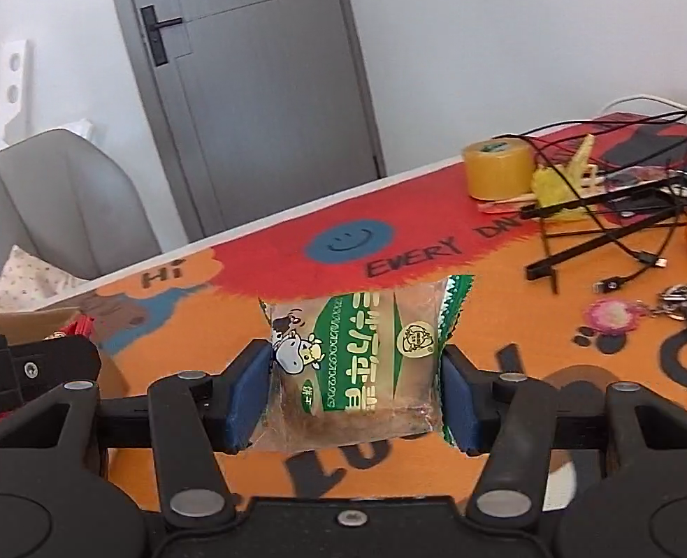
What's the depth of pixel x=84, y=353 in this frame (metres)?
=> 0.145 metres.
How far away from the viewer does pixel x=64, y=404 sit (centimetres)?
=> 8.2 centimetres.
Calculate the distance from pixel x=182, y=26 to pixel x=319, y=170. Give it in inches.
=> 31.6 inches.
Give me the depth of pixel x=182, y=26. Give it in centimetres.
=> 168.9 centimetres.
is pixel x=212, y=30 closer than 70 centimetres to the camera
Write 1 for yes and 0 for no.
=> 0
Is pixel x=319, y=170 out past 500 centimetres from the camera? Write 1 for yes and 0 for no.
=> 0
